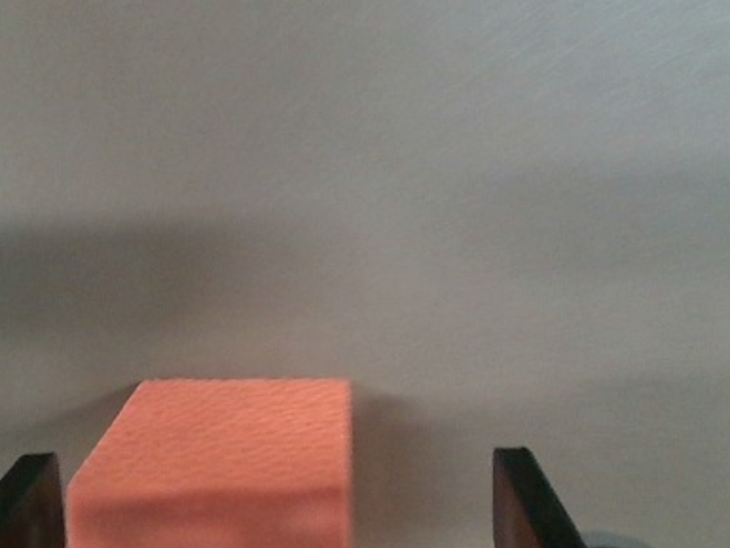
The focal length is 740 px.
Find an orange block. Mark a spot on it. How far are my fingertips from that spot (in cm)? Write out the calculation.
Where the fingertips would meet: at (280, 459), depth: about 16.4 cm
Orange block: at (207, 507), depth: about 14.0 cm
Forward = object depth - fingertip depth = 14.0 - 16.4 = -2.4 cm
Right of the fingertips: about -1.2 cm
Down from the fingertips: about 0.1 cm
Total distance = sqrt(forward^2 + right^2 + down^2) = sqrt((-2.4)^2 + (-1.2)^2 + 0.1^2) = 2.7 cm
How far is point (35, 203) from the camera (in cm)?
19.3
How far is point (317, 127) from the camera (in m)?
0.195
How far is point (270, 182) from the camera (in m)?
0.195
